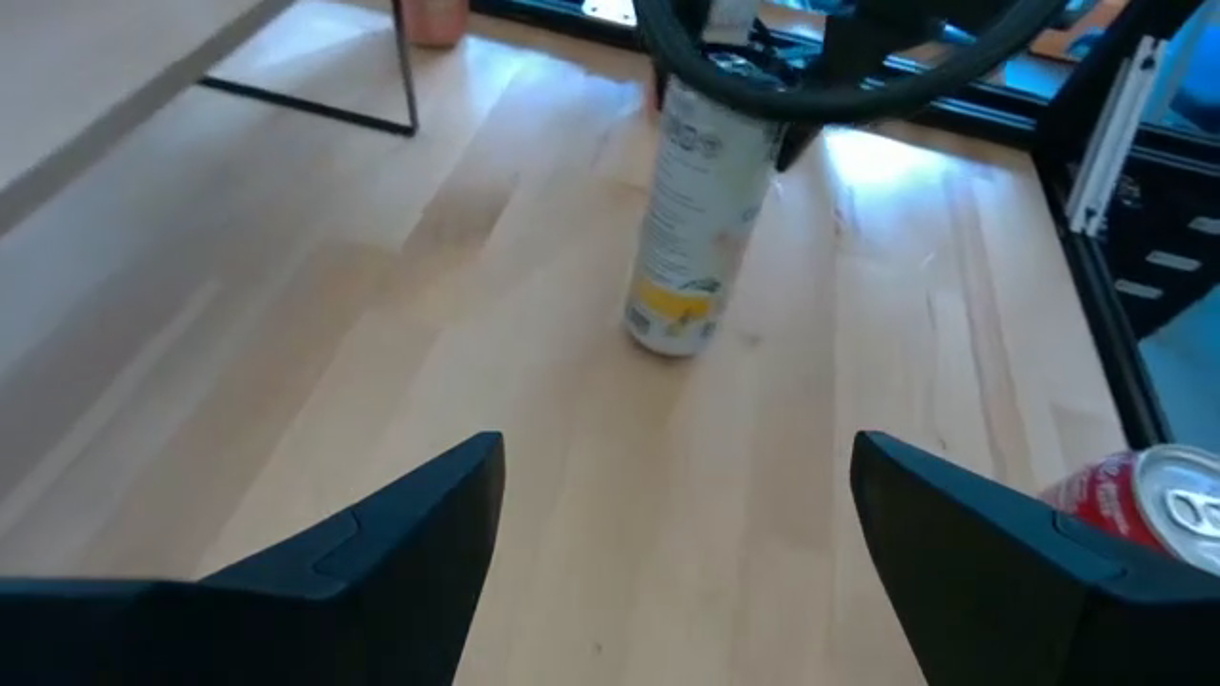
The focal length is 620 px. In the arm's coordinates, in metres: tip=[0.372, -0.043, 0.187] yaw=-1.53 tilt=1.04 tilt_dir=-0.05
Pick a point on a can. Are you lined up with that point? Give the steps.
Can: at (717, 143)
Where the gripper would land if it went straight down: (569, 682)
Error right in the image ≈ 0.039 m
Error up in the image ≈ 0.176 m
Image right, in the arm's axes = (cos(yaw), sin(yaw)) = (cos(-1.53), sin(-1.53)) = (0.041, -0.999)
Image up, in the arm's axes = (-sin(yaw), cos(yaw)) = (0.999, 0.041)
Move = error right * image right + error up * image up = 0.039 * (0.041, -0.999) + 0.176 * (0.999, 0.041) = (0.177, -0.032) m
Target = tip + move = (0.372, -0.043) + (0.177, -0.032) = (0.549, -0.075) m
Length of the move = sqrt(0.177^2 + (-0.032)^2) = 0.180 m
Lined up (within 0.02 m)? 0.180 >= 0.02, so no
